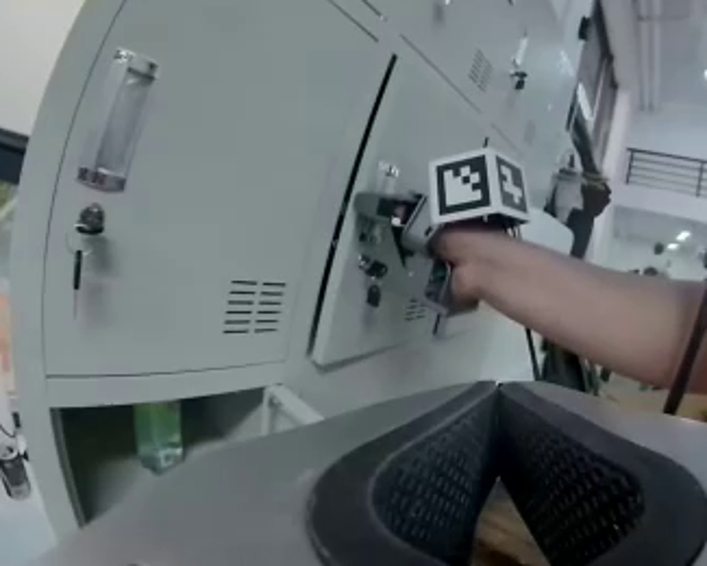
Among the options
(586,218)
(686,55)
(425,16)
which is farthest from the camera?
(686,55)

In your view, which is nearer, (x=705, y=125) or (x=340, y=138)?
(x=340, y=138)

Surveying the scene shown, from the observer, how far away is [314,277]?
43.3 centimetres

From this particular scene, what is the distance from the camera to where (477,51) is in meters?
0.472

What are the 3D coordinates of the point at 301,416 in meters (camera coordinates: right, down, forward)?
(-0.068, 0.161, 0.421)

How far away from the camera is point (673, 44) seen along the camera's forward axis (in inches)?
93.46

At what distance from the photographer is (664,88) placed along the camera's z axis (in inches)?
123.10

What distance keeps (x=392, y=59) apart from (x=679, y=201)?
6148mm

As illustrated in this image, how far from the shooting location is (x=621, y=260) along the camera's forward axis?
431.6 centimetres

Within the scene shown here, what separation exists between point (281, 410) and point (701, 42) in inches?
234.18

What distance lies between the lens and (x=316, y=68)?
1.093 feet

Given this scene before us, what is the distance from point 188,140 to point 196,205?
0.195ft

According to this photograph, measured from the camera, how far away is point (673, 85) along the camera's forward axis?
2.974m

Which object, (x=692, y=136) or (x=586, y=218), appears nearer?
(x=586, y=218)

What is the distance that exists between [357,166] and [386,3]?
0.720 ft

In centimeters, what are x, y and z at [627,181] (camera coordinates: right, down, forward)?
(463.4, -167.8, 415.2)

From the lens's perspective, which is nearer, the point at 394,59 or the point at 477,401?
the point at 477,401

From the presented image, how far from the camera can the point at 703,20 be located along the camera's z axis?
5.625 feet

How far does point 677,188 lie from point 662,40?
2.563 m

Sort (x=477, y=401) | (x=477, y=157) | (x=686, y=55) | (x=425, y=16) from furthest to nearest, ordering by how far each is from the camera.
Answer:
(x=686, y=55) → (x=425, y=16) → (x=477, y=157) → (x=477, y=401)

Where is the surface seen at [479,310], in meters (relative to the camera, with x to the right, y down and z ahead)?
(0.296, 0.073, 0.763)

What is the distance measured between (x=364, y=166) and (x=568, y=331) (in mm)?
316

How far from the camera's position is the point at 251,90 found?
306 millimetres
